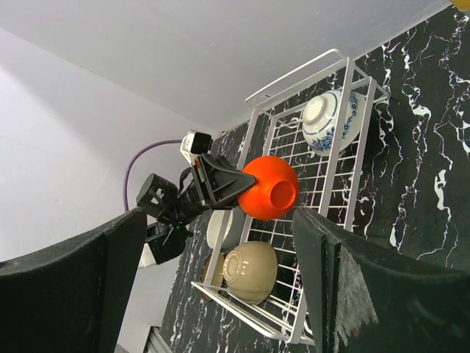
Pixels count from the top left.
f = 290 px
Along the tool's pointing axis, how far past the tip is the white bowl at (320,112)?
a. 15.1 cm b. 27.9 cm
b. 27.9 cm
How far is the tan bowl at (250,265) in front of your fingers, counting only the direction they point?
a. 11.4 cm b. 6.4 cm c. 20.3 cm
a. 11.4 cm
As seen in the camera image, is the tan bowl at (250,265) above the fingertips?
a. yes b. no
b. no
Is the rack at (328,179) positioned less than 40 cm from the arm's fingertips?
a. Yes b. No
a. Yes
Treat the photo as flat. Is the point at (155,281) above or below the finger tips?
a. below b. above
a. below
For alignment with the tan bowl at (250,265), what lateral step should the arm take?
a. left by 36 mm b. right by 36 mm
b. right by 36 mm
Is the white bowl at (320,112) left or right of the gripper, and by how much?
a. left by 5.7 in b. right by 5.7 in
b. right by 5.7 in
